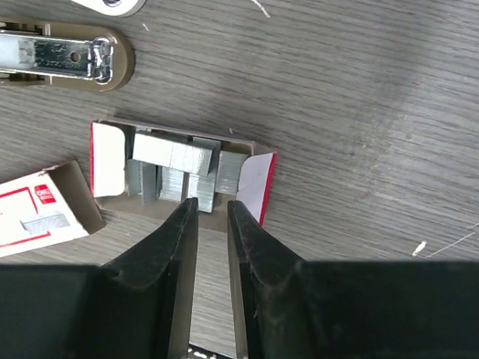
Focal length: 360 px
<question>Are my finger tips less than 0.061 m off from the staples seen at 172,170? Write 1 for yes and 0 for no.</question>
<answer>1</answer>
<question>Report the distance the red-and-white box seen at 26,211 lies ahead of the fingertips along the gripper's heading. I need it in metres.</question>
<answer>0.012 m or so.</answer>
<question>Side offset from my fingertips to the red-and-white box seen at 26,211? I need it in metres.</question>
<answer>My estimate is 0.091 m left.</answer>
